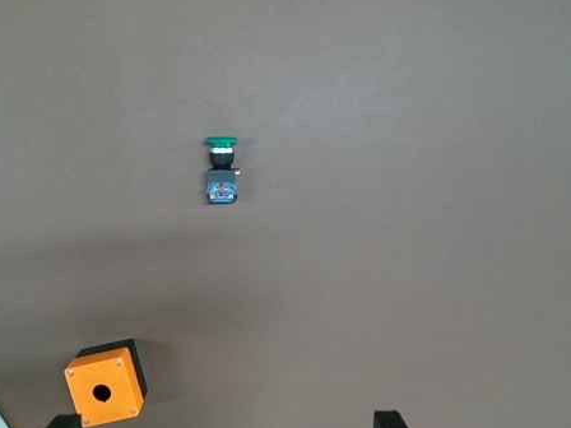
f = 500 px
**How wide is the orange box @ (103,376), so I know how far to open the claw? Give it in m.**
0.088

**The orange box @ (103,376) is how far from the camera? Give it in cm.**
58.6

